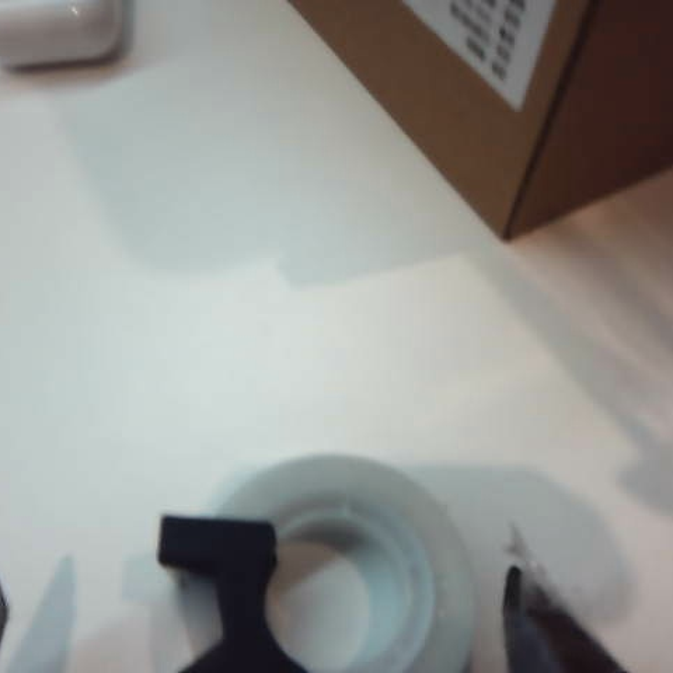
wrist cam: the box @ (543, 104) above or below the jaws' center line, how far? Go 5.8 cm up.
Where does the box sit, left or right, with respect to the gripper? right
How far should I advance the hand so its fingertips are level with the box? About 7.2 cm, forward only.
